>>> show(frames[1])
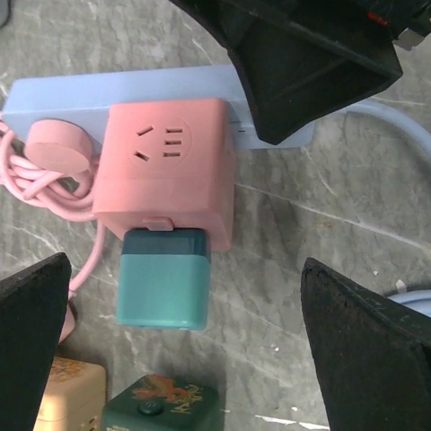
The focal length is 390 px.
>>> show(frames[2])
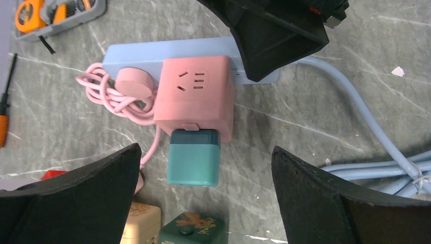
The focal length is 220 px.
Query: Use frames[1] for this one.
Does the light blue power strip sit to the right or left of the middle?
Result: left
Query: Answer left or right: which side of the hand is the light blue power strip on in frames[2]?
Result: left
